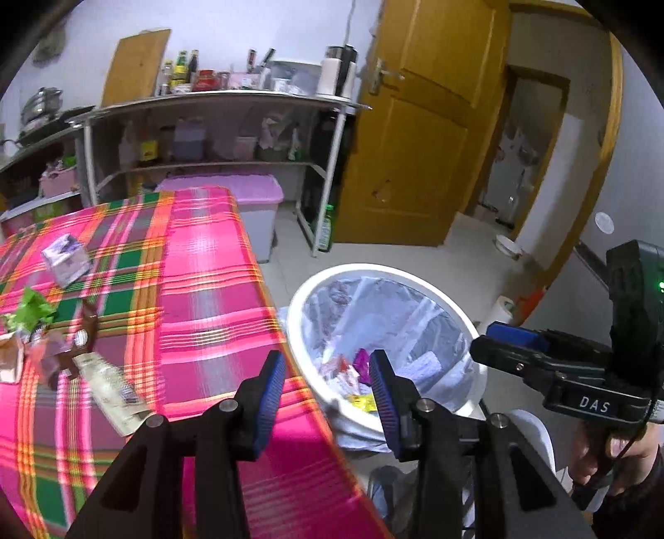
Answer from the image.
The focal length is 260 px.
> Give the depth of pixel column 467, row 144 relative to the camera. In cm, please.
Roughly 113.7 cm from the viewpoint.
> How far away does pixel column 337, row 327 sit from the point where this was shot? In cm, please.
It's 38.8 cm away.
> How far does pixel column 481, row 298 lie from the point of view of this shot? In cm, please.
About 127.5 cm from the camera.
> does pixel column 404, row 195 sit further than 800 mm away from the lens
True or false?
True
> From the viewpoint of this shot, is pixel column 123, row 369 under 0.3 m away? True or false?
True
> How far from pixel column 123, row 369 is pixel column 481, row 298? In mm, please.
1531 mm or so.
